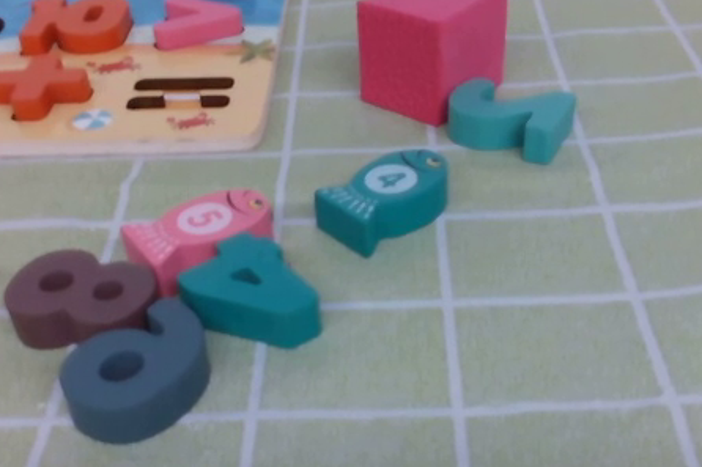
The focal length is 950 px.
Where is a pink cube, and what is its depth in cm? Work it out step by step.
Pixel: (430, 25)
Edge pixels: (359, 47), (504, 47)
Size in pixels = 504 - 359 = 145 px
Actual size ~ 5.9 cm
Depth = focal length * actual size / size in pixels = 950 * 5.9 / 145 = 38.7 cm
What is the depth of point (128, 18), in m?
0.44
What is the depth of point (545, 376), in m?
0.28
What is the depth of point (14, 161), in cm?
36.8
